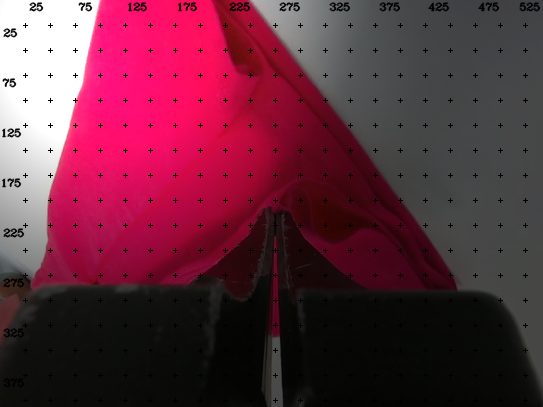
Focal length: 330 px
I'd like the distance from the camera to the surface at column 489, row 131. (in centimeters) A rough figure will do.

14

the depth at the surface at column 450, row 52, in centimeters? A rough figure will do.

13

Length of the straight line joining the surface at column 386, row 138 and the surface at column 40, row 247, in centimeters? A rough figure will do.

49

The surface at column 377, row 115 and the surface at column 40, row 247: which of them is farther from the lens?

surface at column 40, row 247

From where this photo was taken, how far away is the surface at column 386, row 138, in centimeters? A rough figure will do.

16

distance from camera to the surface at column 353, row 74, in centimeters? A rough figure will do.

15

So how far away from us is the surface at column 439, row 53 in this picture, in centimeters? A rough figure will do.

13

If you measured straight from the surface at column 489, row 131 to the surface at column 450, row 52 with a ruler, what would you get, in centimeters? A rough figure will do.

4

